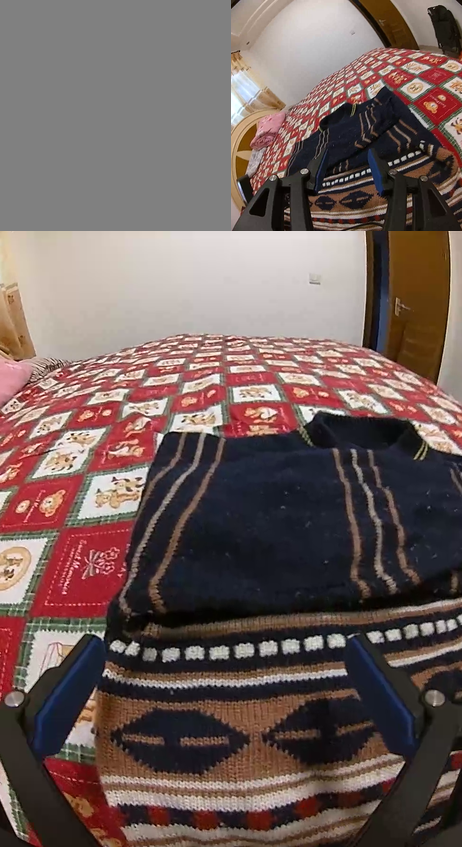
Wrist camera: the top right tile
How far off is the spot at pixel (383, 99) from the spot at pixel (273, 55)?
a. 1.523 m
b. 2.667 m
b

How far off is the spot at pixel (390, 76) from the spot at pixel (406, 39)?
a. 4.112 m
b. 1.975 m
b

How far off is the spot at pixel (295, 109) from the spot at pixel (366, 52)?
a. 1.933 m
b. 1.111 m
b

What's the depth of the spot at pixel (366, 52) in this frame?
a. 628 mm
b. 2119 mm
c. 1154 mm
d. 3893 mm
c

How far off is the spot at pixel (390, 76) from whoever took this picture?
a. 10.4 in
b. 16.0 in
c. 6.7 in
b

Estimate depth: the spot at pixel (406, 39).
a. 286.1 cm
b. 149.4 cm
b

